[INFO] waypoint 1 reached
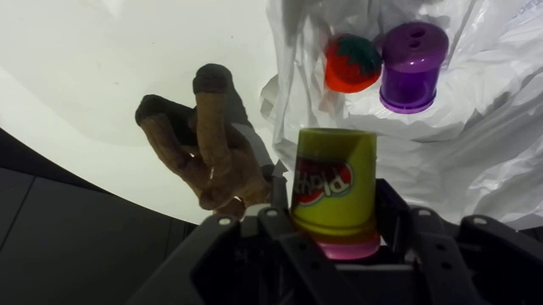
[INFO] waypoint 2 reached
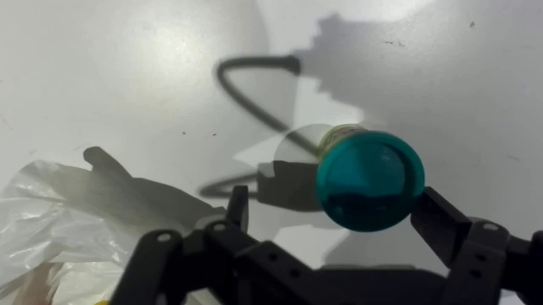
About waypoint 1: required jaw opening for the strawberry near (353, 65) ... 4 centimeters
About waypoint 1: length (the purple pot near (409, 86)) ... 7 centimeters
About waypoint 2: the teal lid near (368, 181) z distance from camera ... 15 centimeters
